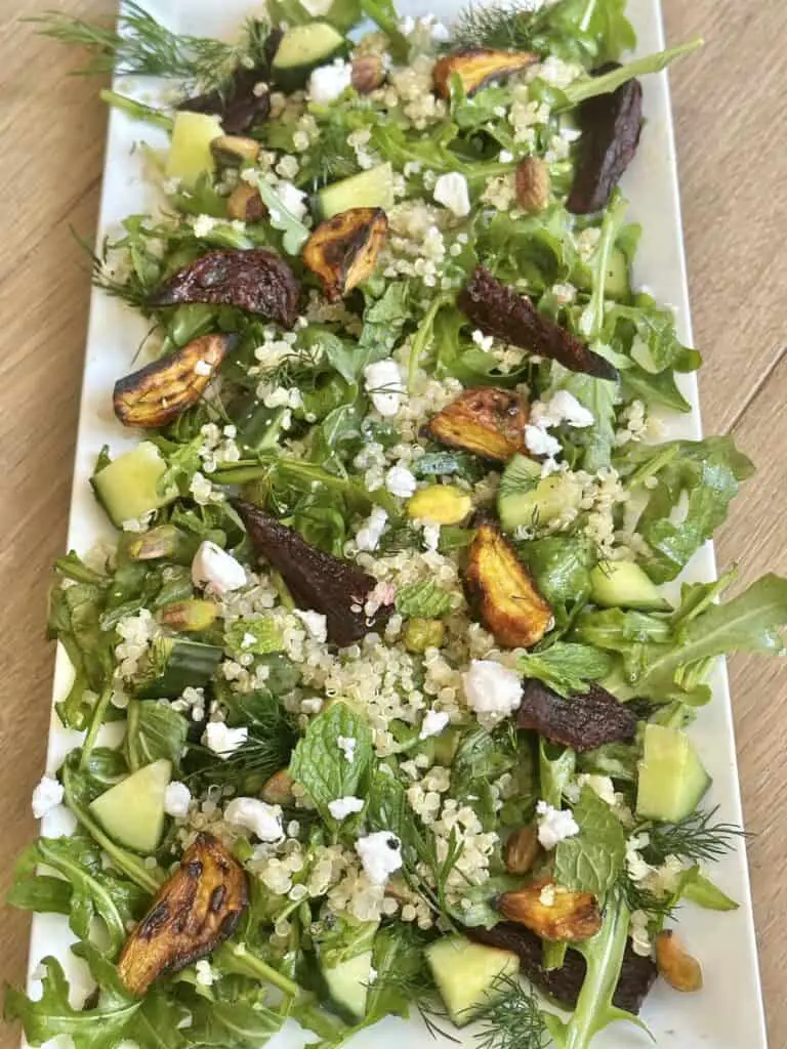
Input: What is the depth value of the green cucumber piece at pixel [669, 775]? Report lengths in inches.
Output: 17.2
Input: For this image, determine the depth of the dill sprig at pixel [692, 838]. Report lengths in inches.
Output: 17.3
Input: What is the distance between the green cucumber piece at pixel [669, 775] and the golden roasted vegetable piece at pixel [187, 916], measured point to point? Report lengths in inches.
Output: 4.9
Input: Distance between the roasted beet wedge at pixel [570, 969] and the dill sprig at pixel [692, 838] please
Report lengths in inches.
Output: 1.8
